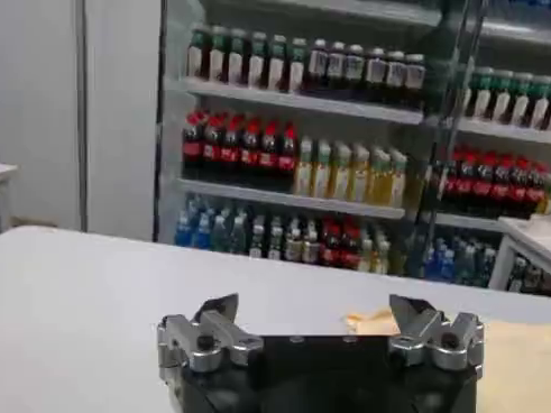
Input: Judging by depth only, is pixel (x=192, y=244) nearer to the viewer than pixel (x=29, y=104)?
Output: Yes
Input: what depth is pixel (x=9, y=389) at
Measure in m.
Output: Around 0.34 metres
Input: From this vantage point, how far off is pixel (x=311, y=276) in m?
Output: Around 0.63 metres
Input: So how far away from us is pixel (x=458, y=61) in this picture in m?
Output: Around 1.17 metres
